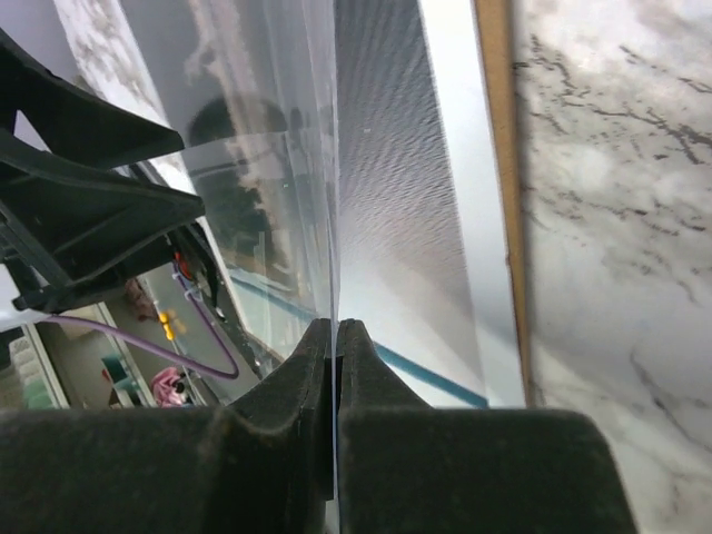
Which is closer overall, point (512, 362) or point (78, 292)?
point (512, 362)

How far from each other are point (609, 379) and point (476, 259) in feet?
0.17

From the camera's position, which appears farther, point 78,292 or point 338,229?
point 78,292

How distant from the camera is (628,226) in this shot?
0.332 feet

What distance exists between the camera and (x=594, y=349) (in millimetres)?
123

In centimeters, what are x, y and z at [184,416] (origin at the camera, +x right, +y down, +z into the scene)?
(-1.4, 1.1, 3.4)

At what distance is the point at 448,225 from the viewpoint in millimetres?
145

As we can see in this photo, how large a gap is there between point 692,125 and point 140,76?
37.0 cm

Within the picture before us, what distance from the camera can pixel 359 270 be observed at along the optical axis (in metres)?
0.20

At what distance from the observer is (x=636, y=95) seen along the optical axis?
0.09 m

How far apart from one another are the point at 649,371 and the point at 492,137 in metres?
0.07

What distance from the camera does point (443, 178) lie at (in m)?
0.14

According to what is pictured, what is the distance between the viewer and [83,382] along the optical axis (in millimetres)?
2249

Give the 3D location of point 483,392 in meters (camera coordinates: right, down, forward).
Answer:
(0.049, 0.048, 0.171)

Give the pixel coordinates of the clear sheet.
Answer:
[277, 167]

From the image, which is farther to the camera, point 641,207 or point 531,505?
point 641,207

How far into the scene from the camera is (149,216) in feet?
0.79

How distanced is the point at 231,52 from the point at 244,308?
22.6 cm
